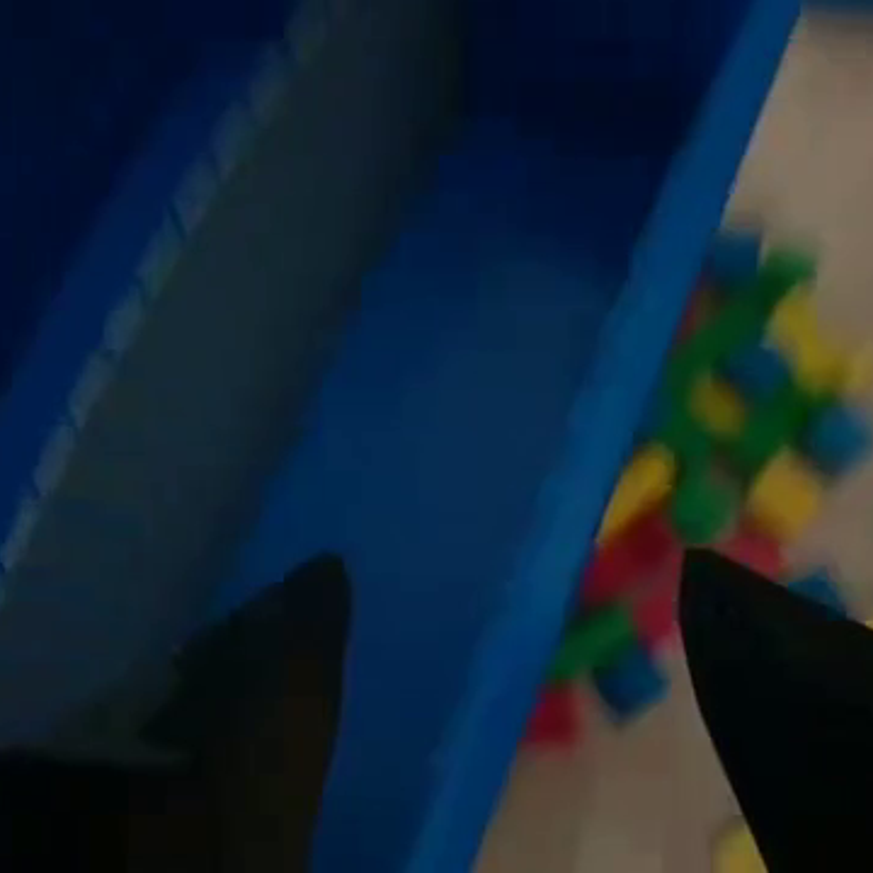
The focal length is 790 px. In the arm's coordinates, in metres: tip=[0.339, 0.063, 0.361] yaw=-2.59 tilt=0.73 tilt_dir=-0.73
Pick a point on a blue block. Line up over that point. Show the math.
Blue block: at (629, 680)
Going straight down, the gripper lands at: (627, 692)
Error right in the picture ≈ 0.001 m
Error up in the picture ≈ 0.006 m
Picture right, in the arm's axes = (cos(yaw), sin(yaw)) = (cos(-2.59), sin(-2.59)) = (-0.852, -0.524)
Picture up, in the arm's axes = (-sin(yaw), cos(yaw)) = (0.524, -0.852)
Move = error right × picture right + error up × picture up = 0.001 × (-0.852, -0.524) + 0.006 × (0.524, -0.852) = (0.002, -0.006) m
Goal = tip + move = (0.339, 0.063) + (0.002, -0.006) = (0.341, 0.057) m
Distance to move = √(0.002² + (-0.006)²) = 0.006 m
Lined up before the move (within 0.02 m)? 0.006 < 0.02, so yes
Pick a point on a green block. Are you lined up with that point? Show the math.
Green block: at (602, 631)
Going straight down, the gripper lands at: (627, 692)
Error right in the picture ≈ -0.011 m
Error up in the picture ≈ 0.033 m
Picture right, in the arm's axes = (cos(yaw), sin(yaw)) = (cos(-2.59), sin(-2.59)) = (-0.852, -0.524)
Picture up, in the arm's axes = (-sin(yaw), cos(yaw)) = (0.524, -0.852)
Move = error right × picture right + error up × picture up = -0.011 × (-0.852, -0.524) + 0.033 × (0.524, -0.852) = (0.027, -0.022) m
Goal = tip + move = (0.339, 0.063) + (0.027, -0.022) = (0.366, 0.041) m
Distance to move = √(0.027² + (-0.022)²) = 0.035 m
Lined up (within 0.02 m)? 0.035 ≥ 0.02, so no
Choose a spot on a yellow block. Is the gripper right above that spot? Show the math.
Yellow block: at (646, 481)
Going straight down, the gripper lands at: (627, 692)
Error right in the picture ≈ 0.021 m
Error up in the picture ≈ 0.118 m
Picture right, in the arm's axes = (cos(yaw), sin(yaw)) = (cos(-2.59), sin(-2.59)) = (-0.852, -0.524)
Picture up, in the arm's axes = (-sin(yaw), cos(yaw)) = (0.524, -0.852)
Move = error right × picture right + error up × picture up = 0.021 × (-0.852, -0.524) + 0.118 × (0.524, -0.852) = (0.044, -0.112) m
Goal = tip + move = (0.339, 0.063) + (0.044, -0.112) = (0.383, -0.049) m
Distance to move = √(0.044² + (-0.112)²) = 0.120 m
Lined up (within 0.02 m)? 0.120 ≥ 0.02, so no
